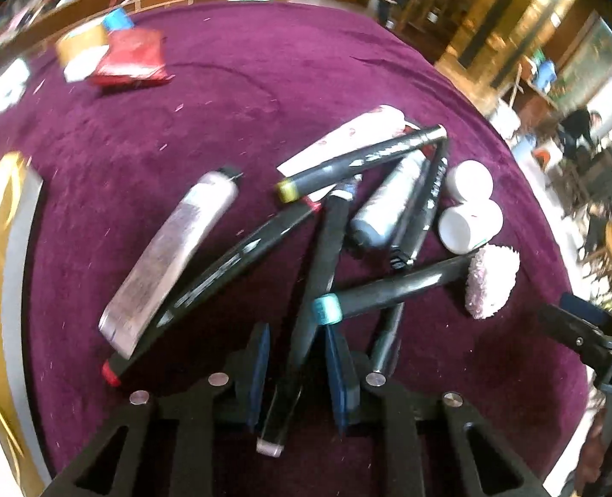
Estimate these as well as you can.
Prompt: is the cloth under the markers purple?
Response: Yes, the markers are lying on a purple cloth.

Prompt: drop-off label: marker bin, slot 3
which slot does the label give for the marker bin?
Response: The label gives slot 3.

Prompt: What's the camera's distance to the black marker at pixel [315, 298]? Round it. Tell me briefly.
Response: I'd say 5in.

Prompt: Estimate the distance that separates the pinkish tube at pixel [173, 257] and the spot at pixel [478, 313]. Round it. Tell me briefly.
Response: I'd say 7in.

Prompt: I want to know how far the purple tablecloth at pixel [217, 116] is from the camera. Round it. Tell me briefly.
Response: Around 7in.

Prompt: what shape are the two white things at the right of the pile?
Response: They look round, like short discs or caps.

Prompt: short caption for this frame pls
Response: Markers and tubes on a purple tablecloth

